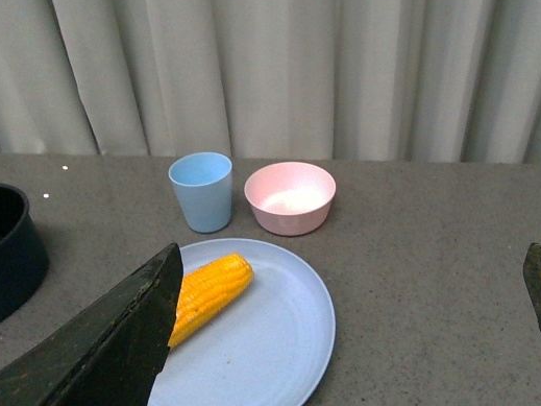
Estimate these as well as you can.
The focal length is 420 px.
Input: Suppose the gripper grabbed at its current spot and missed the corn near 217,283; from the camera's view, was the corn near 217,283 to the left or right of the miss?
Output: left
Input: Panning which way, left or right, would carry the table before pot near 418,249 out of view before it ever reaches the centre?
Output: left
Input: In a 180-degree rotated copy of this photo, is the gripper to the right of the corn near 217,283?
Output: no
